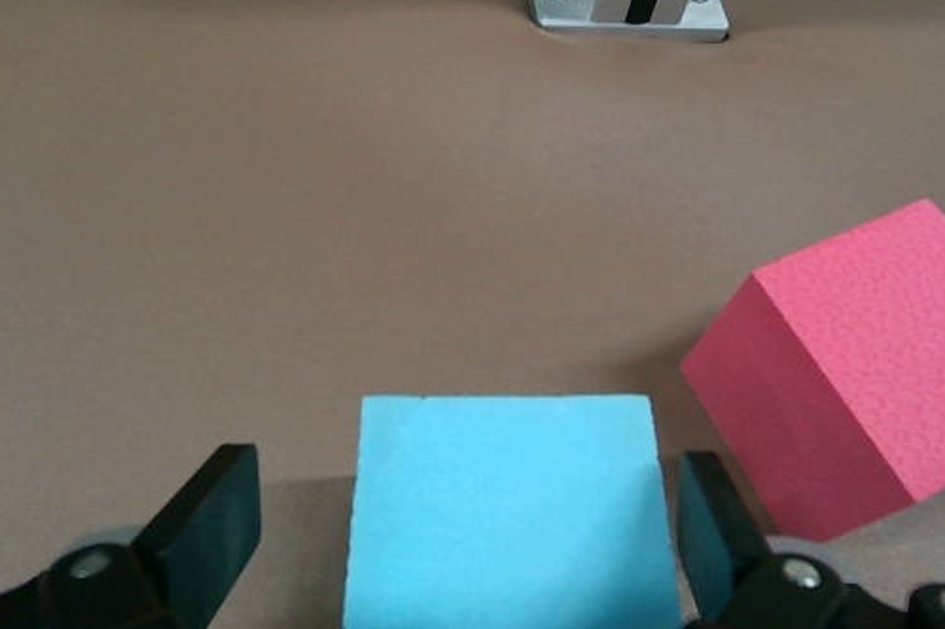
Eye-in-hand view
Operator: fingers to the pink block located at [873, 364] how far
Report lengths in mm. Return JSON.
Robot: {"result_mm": 96}
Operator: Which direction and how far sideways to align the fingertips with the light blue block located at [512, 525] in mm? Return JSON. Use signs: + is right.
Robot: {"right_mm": 10}
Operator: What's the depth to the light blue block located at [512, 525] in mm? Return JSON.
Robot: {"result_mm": 138}
